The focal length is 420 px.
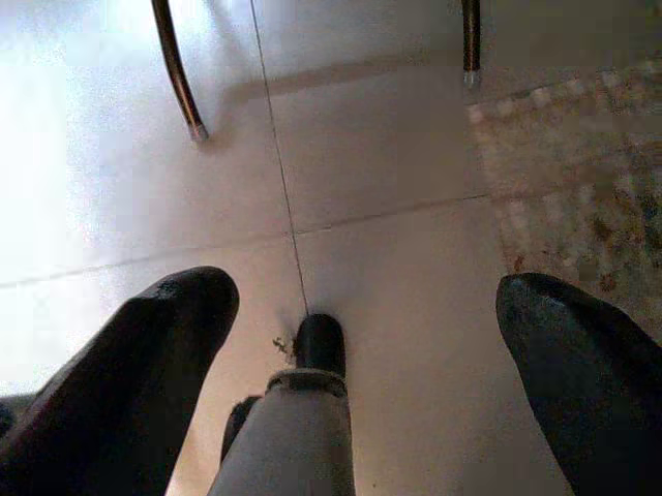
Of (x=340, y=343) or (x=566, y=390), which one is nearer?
(x=566, y=390)

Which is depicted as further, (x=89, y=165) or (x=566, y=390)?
(x=89, y=165)

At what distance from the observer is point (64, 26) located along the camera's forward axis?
66.8 cm

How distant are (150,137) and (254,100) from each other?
6.78 inches

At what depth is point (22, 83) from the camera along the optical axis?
2.192 feet

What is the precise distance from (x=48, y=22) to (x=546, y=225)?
2.779ft

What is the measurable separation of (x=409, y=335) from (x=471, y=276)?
0.128 meters

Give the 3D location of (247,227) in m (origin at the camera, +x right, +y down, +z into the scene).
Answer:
(-0.125, -0.023, 0.630)

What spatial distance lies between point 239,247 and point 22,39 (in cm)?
49.4

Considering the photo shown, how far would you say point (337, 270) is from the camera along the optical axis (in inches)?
24.46

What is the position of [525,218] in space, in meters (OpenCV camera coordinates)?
(0.293, -0.037, 0.626)

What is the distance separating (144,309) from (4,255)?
752mm

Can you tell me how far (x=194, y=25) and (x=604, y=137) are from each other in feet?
2.132

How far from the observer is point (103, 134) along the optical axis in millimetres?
651

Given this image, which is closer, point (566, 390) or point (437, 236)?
point (566, 390)

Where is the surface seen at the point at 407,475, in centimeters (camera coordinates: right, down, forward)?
(11.2, 34.1, 60.9)

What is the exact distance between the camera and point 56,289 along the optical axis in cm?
64.5

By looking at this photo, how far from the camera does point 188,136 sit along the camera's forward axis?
64.1cm

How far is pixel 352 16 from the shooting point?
0.636 m

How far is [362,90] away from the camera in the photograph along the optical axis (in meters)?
0.631

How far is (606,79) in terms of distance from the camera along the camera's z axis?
630 mm
